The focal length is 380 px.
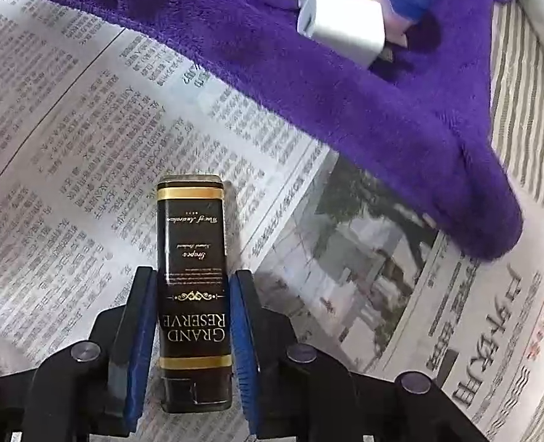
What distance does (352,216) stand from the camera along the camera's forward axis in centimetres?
14.4

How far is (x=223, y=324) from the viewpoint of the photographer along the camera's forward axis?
11.5 cm

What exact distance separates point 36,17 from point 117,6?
0.154ft

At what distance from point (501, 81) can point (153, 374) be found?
232 millimetres

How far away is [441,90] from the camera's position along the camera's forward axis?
0.449 feet

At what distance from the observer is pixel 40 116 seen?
0.12 metres

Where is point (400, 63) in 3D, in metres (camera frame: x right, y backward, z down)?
(0.062, -0.158, -0.070)

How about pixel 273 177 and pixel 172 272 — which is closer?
pixel 172 272

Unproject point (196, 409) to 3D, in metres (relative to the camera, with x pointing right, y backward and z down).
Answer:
(-0.021, -0.108, 0.061)

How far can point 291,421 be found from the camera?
2.82 inches

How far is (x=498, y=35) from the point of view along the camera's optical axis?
0.20 m

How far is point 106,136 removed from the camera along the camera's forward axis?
12.6cm

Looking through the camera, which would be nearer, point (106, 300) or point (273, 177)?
point (106, 300)

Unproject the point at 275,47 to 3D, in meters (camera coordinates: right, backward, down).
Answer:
(0.003, -0.111, -0.054)

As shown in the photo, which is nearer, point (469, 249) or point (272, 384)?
point (272, 384)

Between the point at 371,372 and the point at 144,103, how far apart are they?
0.443 feet

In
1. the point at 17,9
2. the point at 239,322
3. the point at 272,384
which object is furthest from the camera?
the point at 17,9

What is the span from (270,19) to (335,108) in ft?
0.12

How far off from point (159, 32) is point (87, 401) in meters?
0.12

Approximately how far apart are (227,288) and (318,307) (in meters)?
0.04

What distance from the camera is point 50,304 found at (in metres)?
0.11

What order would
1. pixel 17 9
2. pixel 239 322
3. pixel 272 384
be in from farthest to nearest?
1. pixel 17 9
2. pixel 239 322
3. pixel 272 384

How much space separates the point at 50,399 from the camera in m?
0.06
